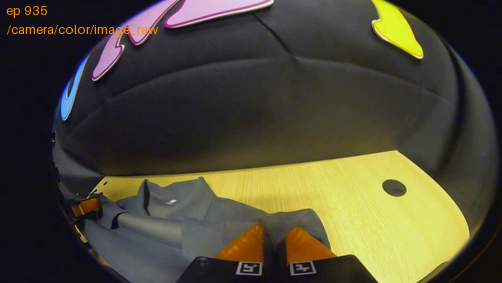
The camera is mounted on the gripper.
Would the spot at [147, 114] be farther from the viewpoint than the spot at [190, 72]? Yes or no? yes
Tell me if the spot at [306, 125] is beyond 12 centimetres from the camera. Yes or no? yes
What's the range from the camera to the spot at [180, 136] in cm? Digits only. 25.1
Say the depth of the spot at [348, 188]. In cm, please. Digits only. 19.6
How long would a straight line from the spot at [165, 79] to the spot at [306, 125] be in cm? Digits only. 24.2
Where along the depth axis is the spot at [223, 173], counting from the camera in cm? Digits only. 30.5
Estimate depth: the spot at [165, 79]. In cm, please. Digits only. 18.0
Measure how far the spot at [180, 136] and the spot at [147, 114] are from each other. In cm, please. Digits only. 8.0
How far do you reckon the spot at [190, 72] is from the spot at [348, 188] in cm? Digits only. 31.3
